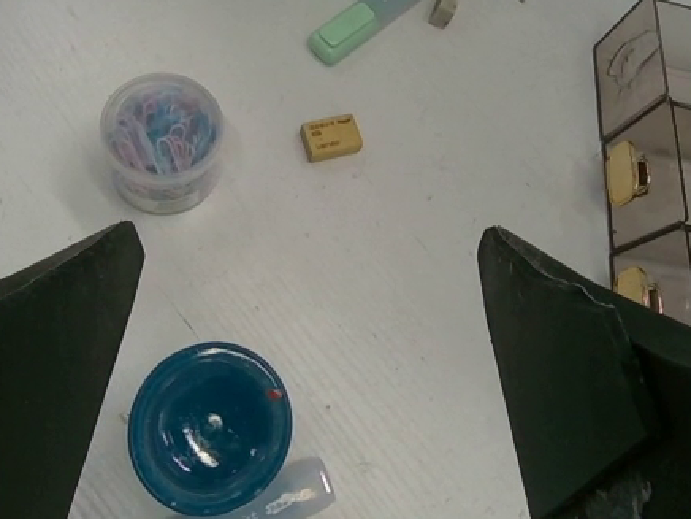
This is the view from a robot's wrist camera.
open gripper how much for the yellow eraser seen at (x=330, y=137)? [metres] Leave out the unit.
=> 0.024
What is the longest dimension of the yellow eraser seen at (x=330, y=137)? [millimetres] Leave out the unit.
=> 35
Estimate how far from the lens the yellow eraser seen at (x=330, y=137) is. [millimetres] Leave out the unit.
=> 367
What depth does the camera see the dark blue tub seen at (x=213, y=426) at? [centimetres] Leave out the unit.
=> 24.4
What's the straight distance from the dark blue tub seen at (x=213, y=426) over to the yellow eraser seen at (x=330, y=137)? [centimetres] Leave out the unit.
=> 17.8
